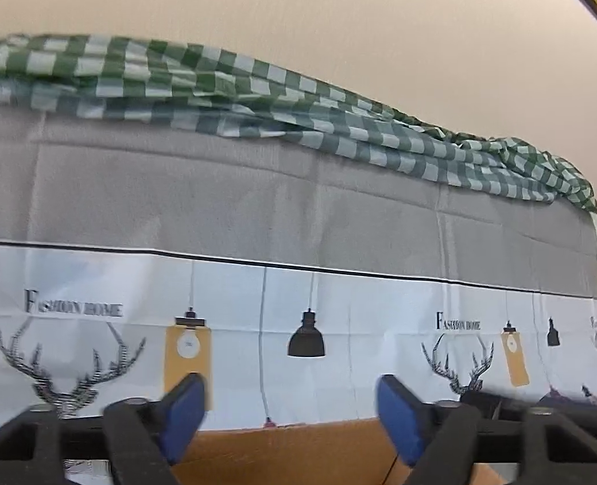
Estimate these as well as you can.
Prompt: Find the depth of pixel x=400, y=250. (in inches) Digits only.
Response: 26.8

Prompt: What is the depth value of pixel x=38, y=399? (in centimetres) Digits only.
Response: 40.9

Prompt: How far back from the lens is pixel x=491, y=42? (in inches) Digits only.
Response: 36.2

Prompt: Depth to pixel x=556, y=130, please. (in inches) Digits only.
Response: 42.9

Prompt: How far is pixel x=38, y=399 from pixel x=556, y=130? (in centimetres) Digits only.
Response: 138.2

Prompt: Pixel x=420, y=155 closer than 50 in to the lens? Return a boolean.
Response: True

